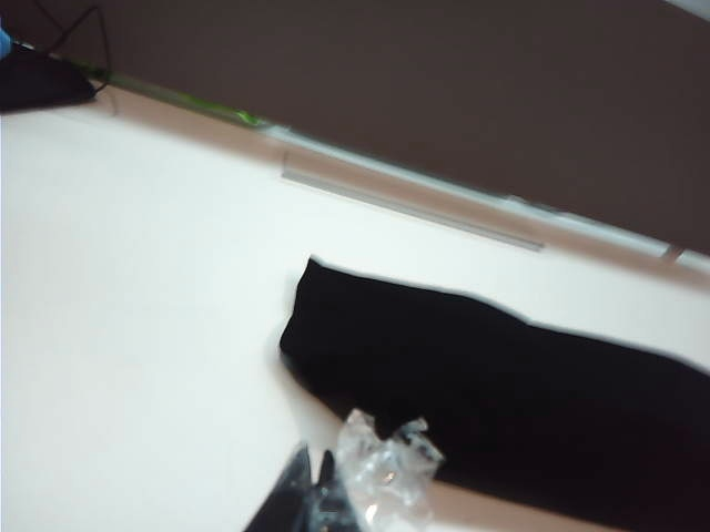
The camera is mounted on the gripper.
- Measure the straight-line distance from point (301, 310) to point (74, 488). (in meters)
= 0.186
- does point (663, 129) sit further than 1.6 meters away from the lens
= no
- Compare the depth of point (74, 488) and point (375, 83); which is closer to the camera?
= point (74, 488)
